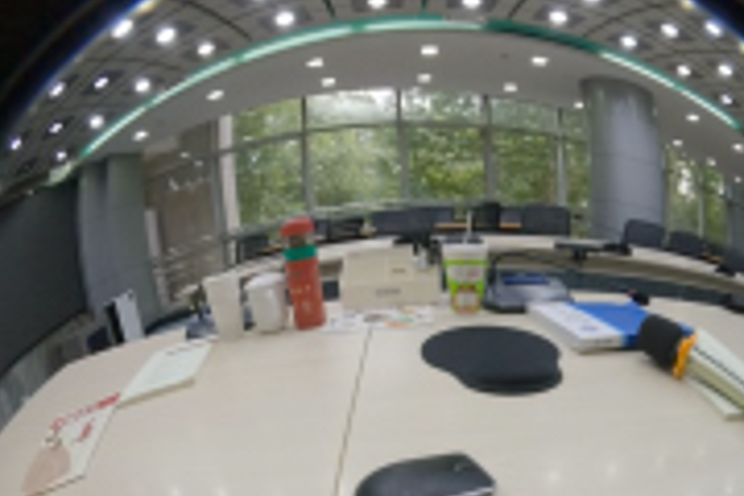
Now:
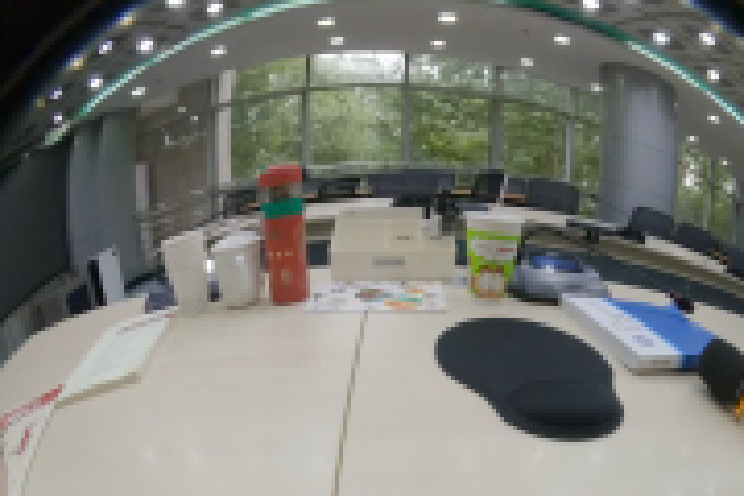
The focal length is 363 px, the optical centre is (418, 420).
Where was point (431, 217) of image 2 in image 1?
[419, 252]
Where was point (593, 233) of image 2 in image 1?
[580, 252]
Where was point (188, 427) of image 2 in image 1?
[241, 407]
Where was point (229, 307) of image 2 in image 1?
[262, 333]
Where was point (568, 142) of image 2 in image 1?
[560, 164]
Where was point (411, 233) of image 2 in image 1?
[404, 267]
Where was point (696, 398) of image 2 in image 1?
[639, 367]
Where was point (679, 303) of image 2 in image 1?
[636, 298]
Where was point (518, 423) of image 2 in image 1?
[475, 388]
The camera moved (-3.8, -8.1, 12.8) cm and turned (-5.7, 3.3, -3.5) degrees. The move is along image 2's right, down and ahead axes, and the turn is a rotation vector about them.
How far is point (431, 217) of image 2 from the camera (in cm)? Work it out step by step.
Same point in image 1: (419, 252)
Lens distortion: too large to triangulate
Depth ≈ 60.5 cm
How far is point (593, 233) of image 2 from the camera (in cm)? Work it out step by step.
Same point in image 1: (580, 252)
Lens distortion: too large to triangulate
Depth ≈ 148.2 cm
